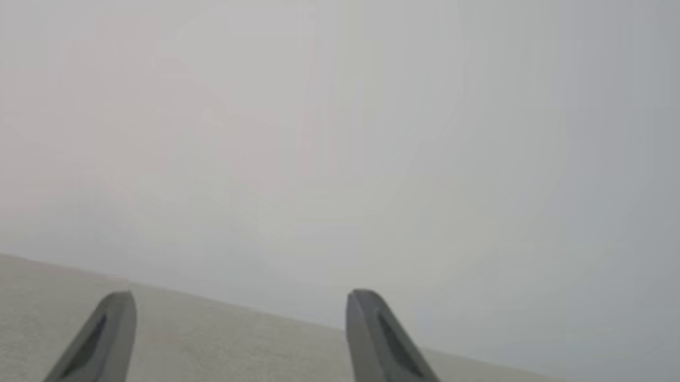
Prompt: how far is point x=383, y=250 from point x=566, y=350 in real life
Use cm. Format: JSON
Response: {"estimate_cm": 18.1}

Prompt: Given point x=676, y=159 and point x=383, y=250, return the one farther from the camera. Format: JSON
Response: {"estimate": "point x=383, y=250"}

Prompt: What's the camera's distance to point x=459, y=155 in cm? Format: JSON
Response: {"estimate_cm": 46.7}

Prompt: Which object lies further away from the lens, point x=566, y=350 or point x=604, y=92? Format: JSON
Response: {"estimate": "point x=566, y=350"}

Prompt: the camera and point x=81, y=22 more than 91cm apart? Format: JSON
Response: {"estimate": false}

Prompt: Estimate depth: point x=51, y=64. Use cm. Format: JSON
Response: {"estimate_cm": 51.8}

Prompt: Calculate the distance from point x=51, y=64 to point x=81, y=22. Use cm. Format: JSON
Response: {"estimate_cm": 6.6}

